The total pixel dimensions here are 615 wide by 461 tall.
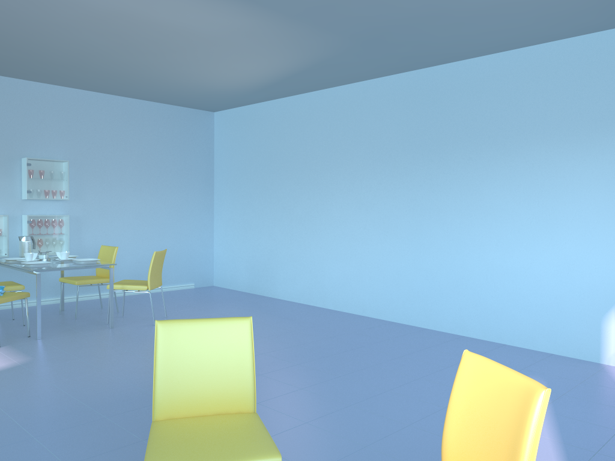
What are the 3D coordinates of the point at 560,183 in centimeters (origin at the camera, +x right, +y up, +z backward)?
(199, 37, -418)

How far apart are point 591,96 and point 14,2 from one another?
13.9 ft

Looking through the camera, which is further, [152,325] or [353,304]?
[353,304]

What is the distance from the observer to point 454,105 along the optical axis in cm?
492

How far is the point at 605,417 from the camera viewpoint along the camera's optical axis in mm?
2855

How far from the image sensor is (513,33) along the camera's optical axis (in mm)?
4184

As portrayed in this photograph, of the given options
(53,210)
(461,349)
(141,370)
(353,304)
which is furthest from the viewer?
(53,210)

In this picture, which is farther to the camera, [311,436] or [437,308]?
[437,308]

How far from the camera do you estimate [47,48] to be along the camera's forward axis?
185 inches

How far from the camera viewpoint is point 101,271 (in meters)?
5.72

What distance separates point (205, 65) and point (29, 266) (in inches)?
96.5

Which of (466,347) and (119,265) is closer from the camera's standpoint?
(466,347)

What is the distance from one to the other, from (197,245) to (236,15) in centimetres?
418

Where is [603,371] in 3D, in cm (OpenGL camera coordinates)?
(206, -98, -370)

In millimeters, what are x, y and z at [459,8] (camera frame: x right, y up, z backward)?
(1049, 1533, -3670)

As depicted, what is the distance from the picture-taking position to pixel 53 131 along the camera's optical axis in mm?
6066

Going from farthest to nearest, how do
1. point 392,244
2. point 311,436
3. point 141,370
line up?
1. point 392,244
2. point 141,370
3. point 311,436

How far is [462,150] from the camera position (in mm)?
4816

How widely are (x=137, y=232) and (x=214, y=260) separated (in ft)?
4.13

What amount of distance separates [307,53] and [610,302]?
3.17 meters

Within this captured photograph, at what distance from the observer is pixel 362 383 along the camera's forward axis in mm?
3375

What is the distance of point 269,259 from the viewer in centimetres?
675

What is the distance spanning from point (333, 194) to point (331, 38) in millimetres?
1957
